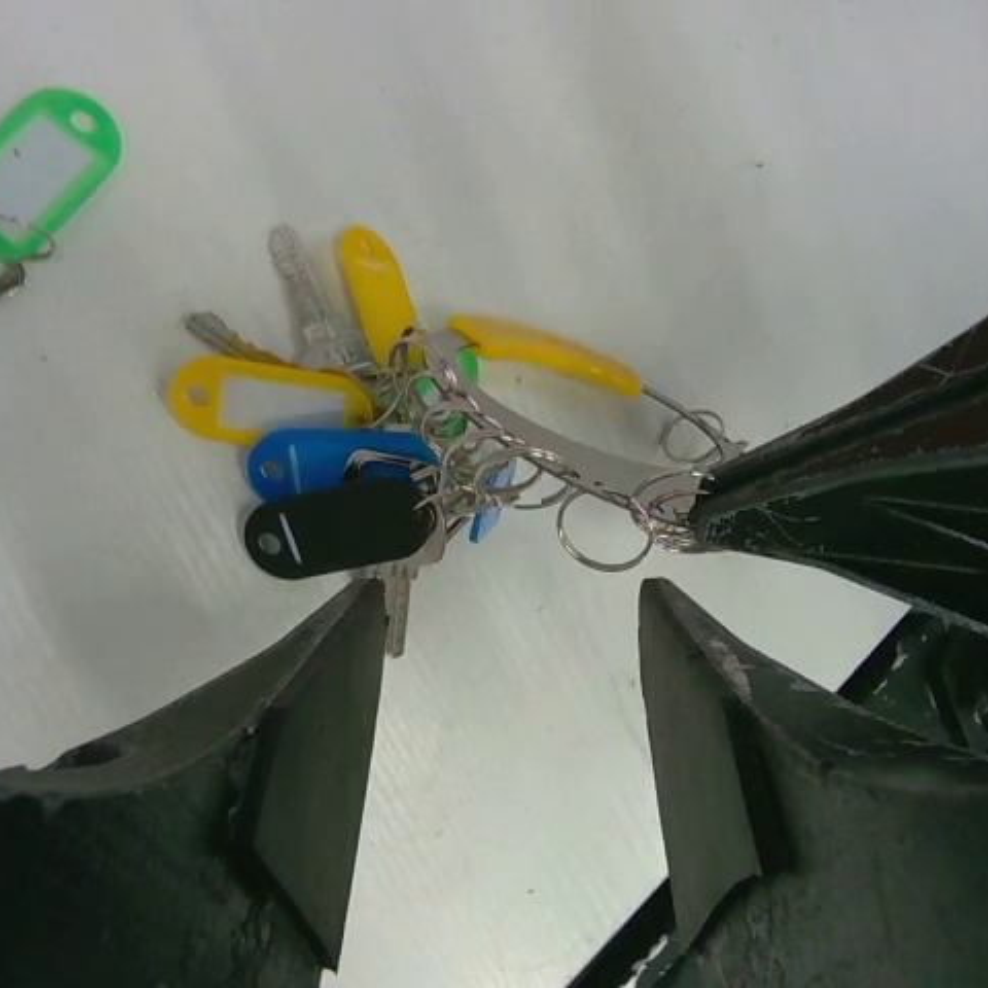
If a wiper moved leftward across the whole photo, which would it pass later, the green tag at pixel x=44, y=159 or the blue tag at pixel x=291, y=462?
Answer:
The green tag.
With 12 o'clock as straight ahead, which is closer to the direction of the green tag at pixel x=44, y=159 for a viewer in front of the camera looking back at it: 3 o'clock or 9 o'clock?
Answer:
3 o'clock.
